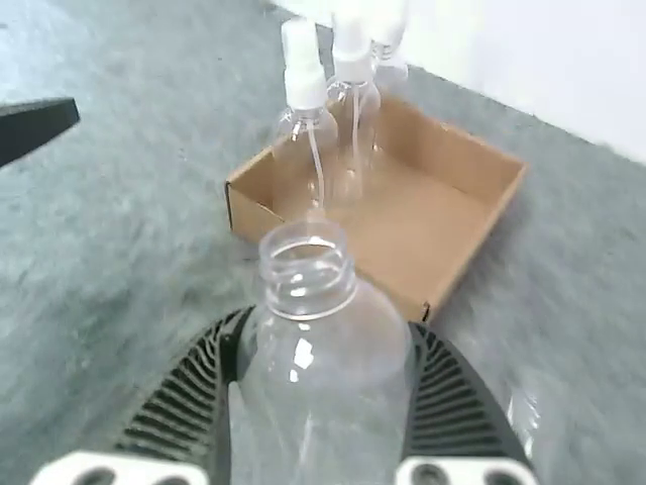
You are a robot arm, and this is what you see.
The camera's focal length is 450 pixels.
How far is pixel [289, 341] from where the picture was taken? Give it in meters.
0.111 m
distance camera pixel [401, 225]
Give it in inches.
13.3 in
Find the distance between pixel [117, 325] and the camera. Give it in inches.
11.0 in
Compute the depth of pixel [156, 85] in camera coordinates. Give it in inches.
16.5 in
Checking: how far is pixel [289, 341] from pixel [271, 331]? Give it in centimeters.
0.5 cm
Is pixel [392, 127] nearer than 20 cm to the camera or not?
no
